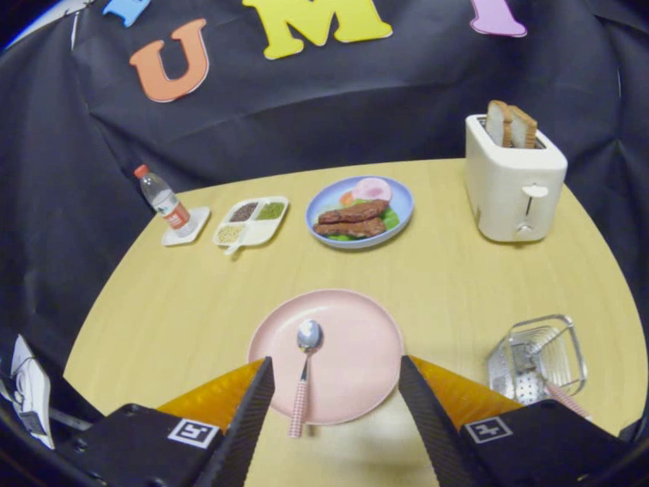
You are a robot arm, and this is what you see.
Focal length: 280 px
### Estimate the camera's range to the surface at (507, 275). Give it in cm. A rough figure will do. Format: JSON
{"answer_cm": 33}

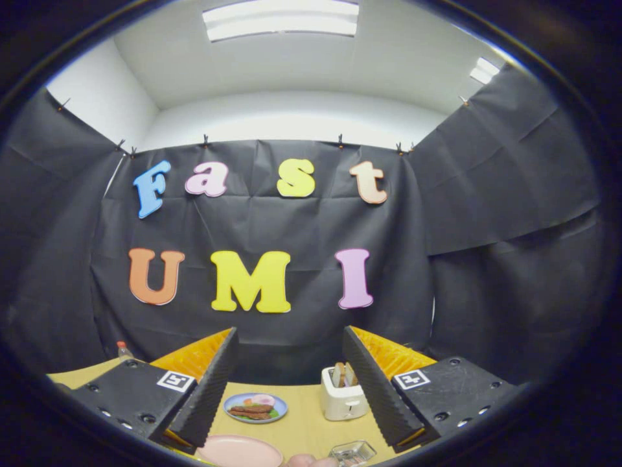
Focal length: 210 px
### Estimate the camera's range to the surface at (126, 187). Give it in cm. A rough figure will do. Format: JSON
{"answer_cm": 89}

